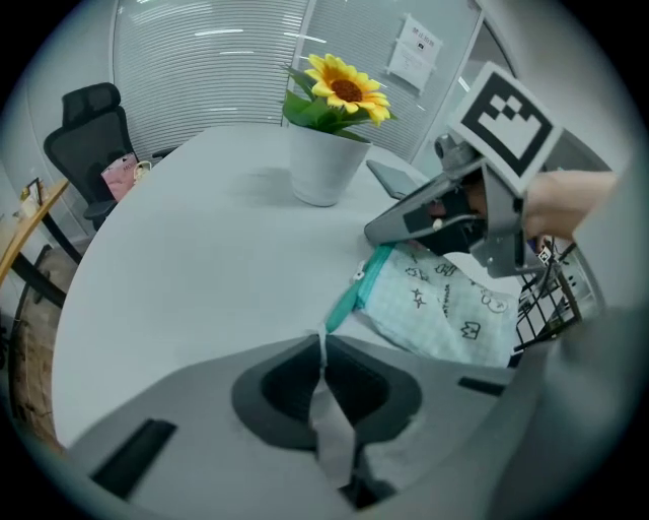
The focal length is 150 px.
the spot at (x=427, y=317) depth estimate	4.3 inches
depth at the spot at (x=277, y=152)	12.8 inches
more remote of the spot at (x=294, y=177) and the spot at (x=203, y=234)	The spot at (x=294, y=177)
the spot at (x=431, y=158) distance from viewpoint	47.6 inches
line length the spot at (x=277, y=152) to the spot at (x=427, y=317)	16.9 inches
the spot at (x=291, y=228) z distance from camera	6.9 inches
estimated depth of the spot at (x=193, y=254)	4.9 inches
